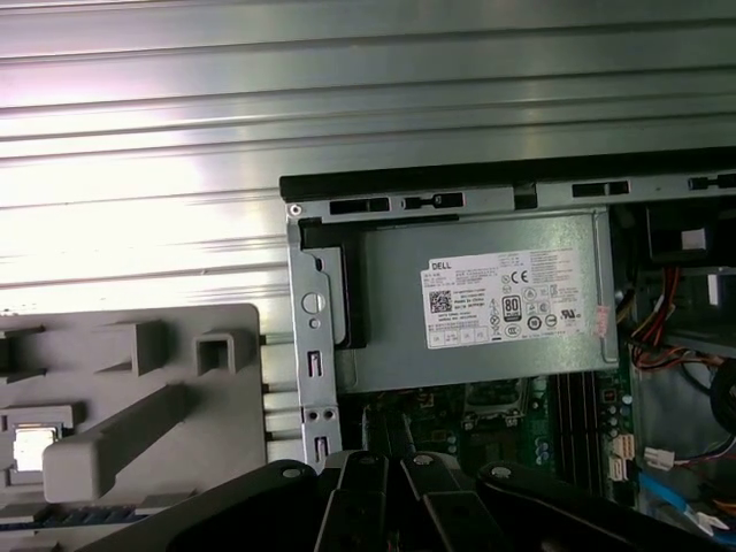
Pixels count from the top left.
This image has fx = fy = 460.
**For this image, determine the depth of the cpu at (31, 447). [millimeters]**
Somewhere near 348 millimeters.

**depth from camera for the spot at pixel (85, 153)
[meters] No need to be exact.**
0.37 meters from the camera.

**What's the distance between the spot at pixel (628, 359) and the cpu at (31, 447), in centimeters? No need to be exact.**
Roughly 48 centimeters.

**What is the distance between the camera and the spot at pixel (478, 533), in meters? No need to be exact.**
Close to 0.08 meters.

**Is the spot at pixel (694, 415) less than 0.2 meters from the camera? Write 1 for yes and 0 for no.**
0

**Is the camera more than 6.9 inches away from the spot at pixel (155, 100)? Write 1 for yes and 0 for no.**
1

